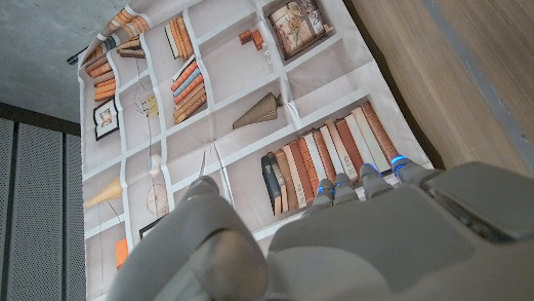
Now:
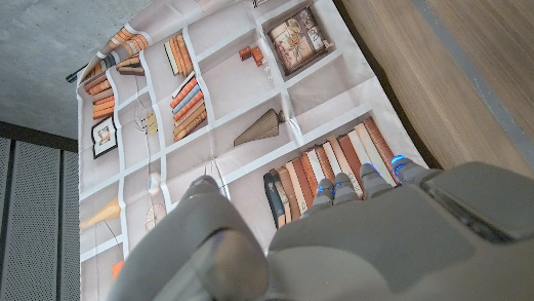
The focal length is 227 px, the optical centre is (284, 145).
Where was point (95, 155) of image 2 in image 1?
[98, 137]
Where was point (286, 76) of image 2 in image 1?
[285, 60]
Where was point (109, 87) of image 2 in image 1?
[110, 70]
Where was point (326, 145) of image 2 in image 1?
[323, 128]
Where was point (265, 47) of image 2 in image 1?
[266, 31]
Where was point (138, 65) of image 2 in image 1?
[139, 47]
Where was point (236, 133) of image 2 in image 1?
[235, 116]
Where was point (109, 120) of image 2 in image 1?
[110, 103]
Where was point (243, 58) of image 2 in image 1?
[243, 41]
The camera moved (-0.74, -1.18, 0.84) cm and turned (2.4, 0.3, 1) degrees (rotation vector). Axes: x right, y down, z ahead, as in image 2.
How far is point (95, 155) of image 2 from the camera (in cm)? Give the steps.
In image 1: (98, 137)
Lens distortion: small
Without the rotation = (98, 137) rotated by (-2.4, -0.3, -1) degrees = (96, 150)
Shift in y = 150 − 155 = -5 px, too small to triangulate
Estimated depth ≈ 68.3 cm
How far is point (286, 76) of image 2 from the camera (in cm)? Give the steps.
In image 1: (285, 60)
Lens distortion: small, but non-square pixels can throw off triangulation
Estimated depth ≈ 55.7 cm
